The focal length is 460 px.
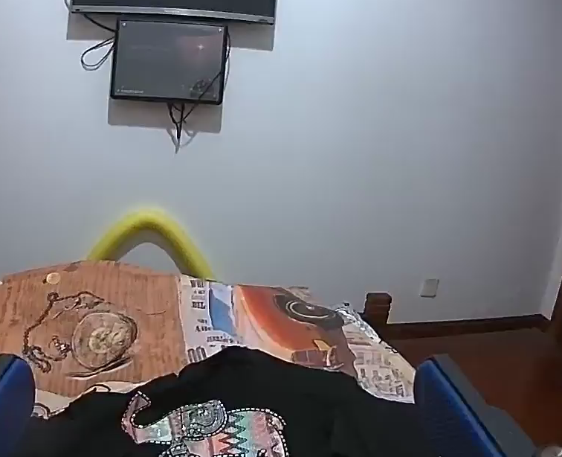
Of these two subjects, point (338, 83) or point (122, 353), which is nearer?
point (122, 353)

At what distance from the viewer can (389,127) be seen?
1.826 m

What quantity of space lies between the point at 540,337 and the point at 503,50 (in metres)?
1.513

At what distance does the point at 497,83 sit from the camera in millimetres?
1906

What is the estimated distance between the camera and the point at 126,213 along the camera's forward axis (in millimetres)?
1657

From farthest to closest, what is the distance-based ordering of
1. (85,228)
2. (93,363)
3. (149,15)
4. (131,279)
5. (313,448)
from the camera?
(85,228), (149,15), (131,279), (93,363), (313,448)

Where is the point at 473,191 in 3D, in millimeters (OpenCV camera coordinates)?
(912, -171, 2008)

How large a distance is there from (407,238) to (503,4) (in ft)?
4.077

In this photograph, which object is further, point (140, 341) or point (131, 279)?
point (131, 279)

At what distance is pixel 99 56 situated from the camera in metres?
1.484

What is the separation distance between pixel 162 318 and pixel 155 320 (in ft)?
0.045

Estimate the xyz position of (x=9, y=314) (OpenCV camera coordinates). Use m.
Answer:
(-0.544, 0.176, 0.791)

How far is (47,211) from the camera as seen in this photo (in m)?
1.578

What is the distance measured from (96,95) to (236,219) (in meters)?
0.714

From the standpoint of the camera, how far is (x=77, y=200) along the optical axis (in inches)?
62.89

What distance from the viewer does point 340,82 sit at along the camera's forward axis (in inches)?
67.96

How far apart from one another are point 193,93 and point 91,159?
18.01 inches

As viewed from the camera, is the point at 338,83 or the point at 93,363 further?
the point at 338,83

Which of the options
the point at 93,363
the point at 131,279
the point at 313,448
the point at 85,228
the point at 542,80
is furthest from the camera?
the point at 542,80

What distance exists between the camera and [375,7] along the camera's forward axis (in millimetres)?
1682

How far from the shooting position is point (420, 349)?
2.009m

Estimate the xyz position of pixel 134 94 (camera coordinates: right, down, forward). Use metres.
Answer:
(-0.500, -0.469, 1.481)

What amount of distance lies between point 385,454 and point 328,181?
140.6 cm
